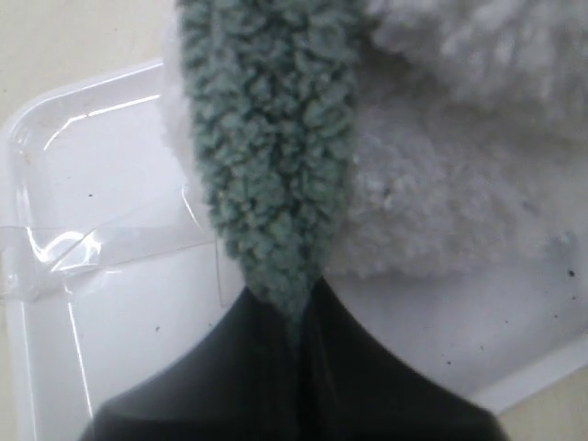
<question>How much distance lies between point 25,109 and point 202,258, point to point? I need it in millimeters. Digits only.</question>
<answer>117</answer>
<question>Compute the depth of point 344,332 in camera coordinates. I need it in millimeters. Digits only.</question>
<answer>81</answer>
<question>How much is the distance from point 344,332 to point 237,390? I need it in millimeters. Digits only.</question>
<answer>27</answer>
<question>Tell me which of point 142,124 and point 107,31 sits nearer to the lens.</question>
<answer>point 142,124</answer>
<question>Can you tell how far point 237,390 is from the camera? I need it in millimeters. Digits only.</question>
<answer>60</answer>
